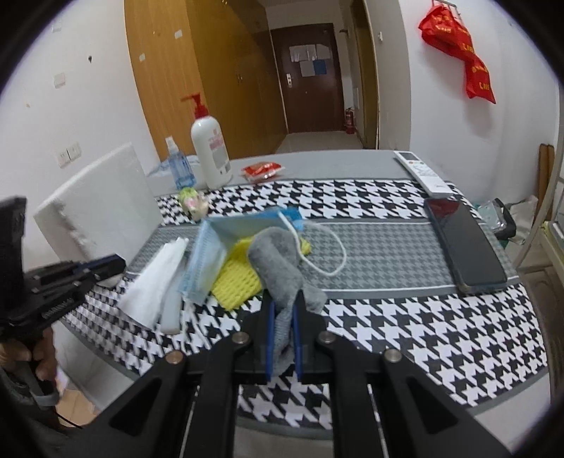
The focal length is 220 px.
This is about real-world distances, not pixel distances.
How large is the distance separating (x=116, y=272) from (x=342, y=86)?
3.89 metres

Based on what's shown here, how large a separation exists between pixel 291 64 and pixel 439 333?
394.3 centimetres

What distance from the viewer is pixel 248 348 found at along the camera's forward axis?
0.242 ft

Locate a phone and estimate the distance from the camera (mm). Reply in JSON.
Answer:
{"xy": [464, 243], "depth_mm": 190}

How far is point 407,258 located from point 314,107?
377.8 centimetres

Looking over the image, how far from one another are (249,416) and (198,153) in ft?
1.33

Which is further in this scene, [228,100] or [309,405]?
[228,100]

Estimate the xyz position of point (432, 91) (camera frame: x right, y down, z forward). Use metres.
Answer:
(0.842, -0.829, 0.767)

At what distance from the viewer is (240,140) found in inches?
68.96

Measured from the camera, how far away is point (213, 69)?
1165 mm

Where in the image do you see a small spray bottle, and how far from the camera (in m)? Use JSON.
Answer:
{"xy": [178, 166], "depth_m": 0.426}

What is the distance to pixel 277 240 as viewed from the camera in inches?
4.70

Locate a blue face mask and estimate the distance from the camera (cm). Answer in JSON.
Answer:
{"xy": [214, 250], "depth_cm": 21.3}

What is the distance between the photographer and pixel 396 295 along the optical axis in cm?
17.9

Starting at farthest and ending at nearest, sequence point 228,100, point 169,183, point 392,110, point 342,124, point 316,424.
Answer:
1. point 342,124
2. point 228,100
3. point 392,110
4. point 169,183
5. point 316,424

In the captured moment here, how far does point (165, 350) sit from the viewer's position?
0.17m

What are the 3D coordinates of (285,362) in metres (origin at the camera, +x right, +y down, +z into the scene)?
(0.002, 0.077, 0.120)

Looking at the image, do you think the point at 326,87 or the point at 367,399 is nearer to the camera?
the point at 367,399

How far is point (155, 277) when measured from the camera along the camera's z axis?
22.6cm

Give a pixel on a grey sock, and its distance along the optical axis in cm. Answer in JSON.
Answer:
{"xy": [278, 268], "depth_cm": 11.3}

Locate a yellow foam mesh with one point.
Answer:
(235, 282)

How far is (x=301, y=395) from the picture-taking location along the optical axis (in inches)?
5.08
